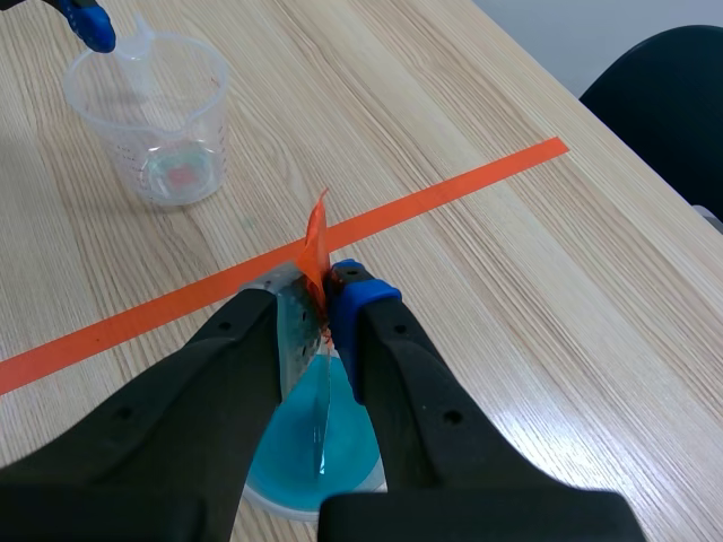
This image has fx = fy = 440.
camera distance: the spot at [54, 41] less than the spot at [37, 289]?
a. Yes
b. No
b
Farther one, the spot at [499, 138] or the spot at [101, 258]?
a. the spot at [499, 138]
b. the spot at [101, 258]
a
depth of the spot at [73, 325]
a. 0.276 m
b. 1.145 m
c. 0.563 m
a
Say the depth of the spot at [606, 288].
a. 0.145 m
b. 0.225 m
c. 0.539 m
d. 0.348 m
d
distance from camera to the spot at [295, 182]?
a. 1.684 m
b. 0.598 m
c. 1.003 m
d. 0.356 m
d
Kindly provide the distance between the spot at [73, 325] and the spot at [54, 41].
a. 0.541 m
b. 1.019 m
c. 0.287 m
c
